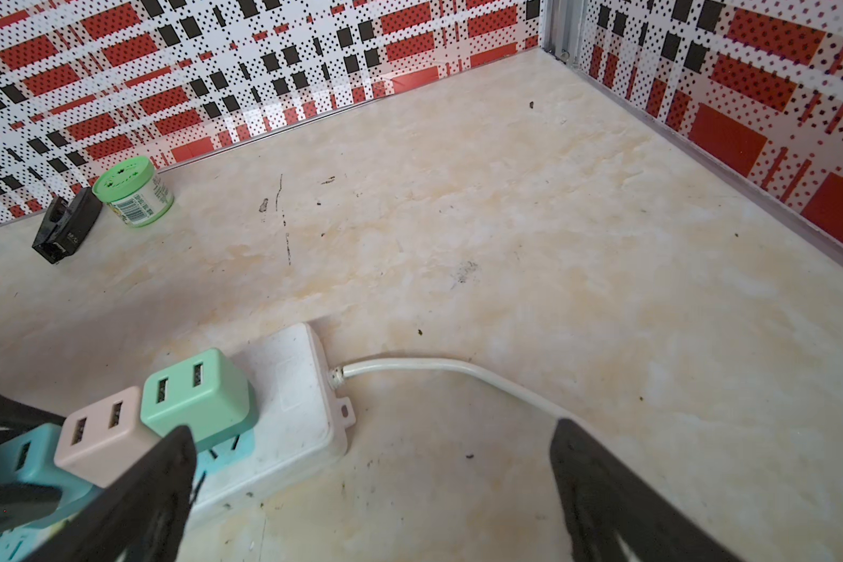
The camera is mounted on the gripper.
Which way would you flick the blue square socket at x=17, y=461, left or right from the camera's view, to widen its gap to the green adapter at x=199, y=394?
left

If you cut the photo vertically between the blue square socket at x=17, y=461 and the green adapter at x=199, y=394, would the green adapter at x=199, y=394 be on the left-hand piece?
no

